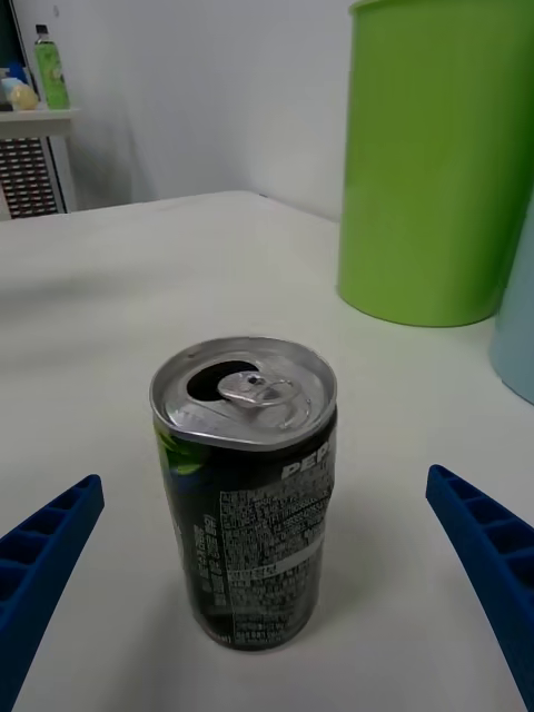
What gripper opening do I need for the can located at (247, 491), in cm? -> 5 centimetres
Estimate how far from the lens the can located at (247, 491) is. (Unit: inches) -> 4 inches
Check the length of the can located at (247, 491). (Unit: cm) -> 11 centimetres
